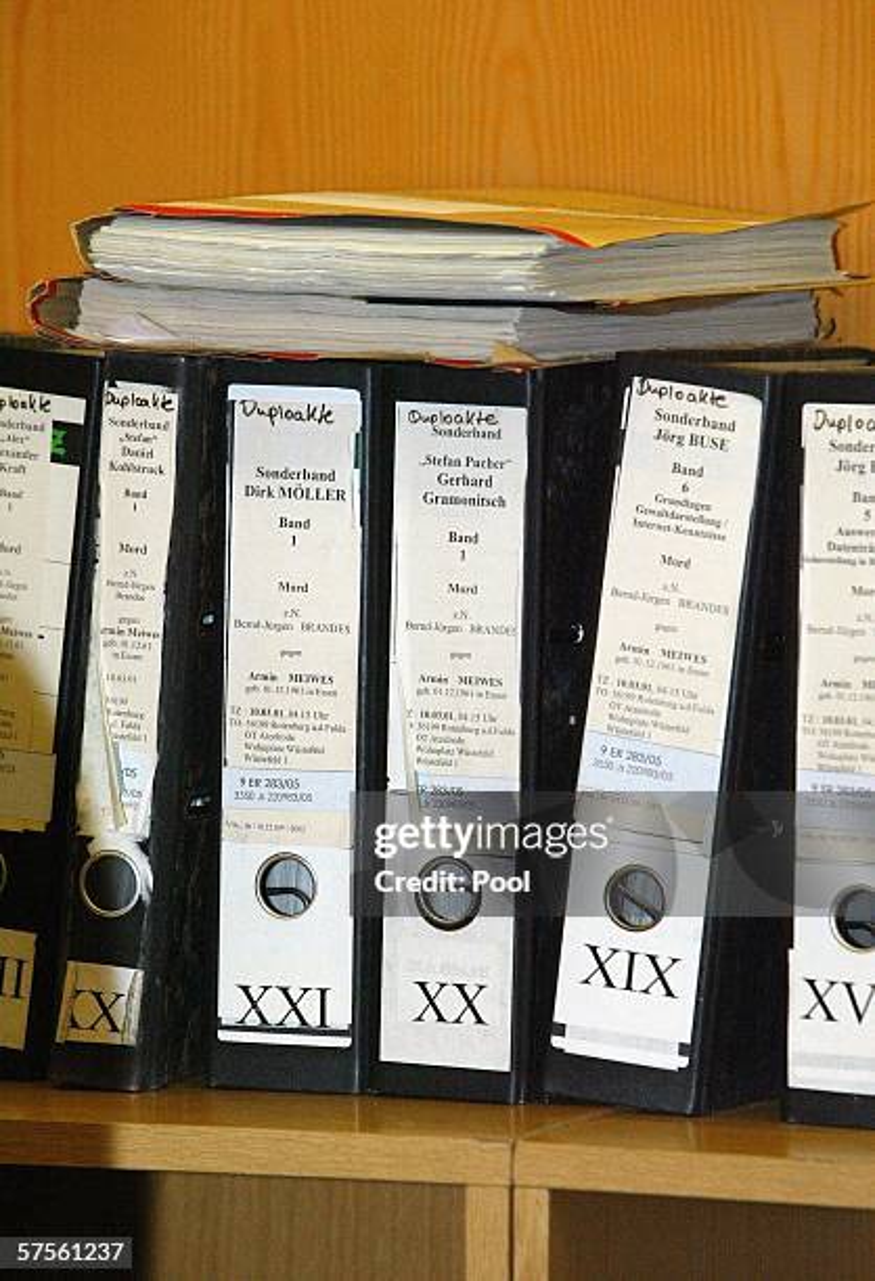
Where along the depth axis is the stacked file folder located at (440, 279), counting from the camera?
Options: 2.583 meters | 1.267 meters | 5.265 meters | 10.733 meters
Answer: 1.267 meters
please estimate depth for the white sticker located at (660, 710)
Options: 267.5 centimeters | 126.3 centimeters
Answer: 126.3 centimeters
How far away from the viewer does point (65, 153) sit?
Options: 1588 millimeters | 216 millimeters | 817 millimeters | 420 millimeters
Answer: 1588 millimeters
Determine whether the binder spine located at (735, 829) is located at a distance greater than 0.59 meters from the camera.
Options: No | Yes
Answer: Yes
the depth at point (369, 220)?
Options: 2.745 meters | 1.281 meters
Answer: 1.281 meters
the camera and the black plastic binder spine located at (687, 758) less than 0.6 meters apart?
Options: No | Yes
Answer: No
